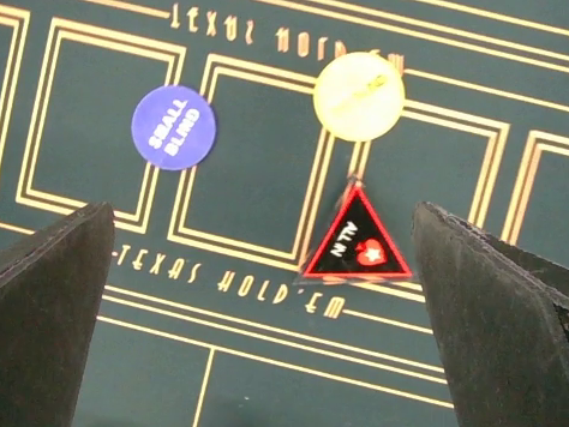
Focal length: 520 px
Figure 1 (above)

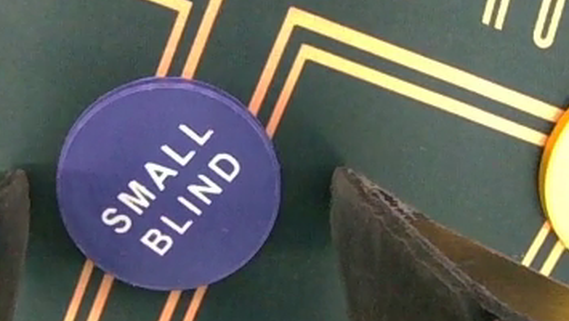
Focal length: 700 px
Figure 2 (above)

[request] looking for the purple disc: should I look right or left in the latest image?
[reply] left
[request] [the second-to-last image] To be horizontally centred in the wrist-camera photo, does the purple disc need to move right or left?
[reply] right
